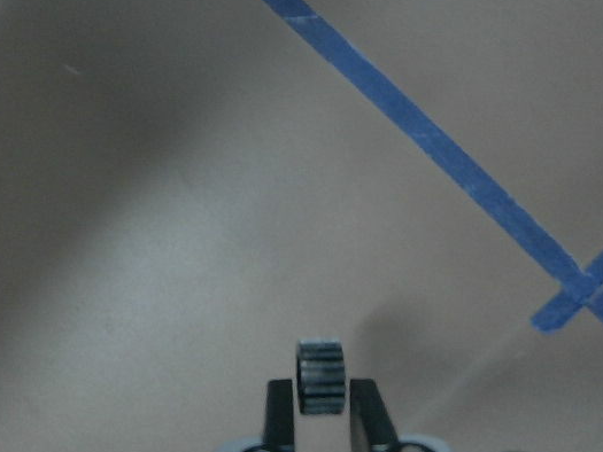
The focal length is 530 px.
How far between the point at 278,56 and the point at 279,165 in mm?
41

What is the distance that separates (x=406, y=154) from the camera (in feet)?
0.644

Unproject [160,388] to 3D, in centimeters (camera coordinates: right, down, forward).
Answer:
(-5.5, 6.3, 20.5)

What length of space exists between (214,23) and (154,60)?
0.088ft

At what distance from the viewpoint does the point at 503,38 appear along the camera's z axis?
0.633 ft

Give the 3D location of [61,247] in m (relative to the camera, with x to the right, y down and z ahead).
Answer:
(-0.094, 0.008, 0.206)

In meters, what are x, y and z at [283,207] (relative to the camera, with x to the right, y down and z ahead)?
(-0.007, -0.007, 0.200)

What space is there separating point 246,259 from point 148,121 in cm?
6.5

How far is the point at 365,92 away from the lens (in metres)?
0.197

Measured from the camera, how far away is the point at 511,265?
0.639 ft

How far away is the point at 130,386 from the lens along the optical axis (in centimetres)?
20.6

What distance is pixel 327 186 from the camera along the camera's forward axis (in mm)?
199

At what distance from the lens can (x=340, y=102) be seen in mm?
197

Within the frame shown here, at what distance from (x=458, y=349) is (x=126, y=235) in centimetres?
13.1

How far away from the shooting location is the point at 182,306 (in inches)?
8.02

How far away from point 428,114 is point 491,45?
32 mm

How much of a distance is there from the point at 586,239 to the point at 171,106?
0.159 meters

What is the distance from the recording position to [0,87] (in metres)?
0.206
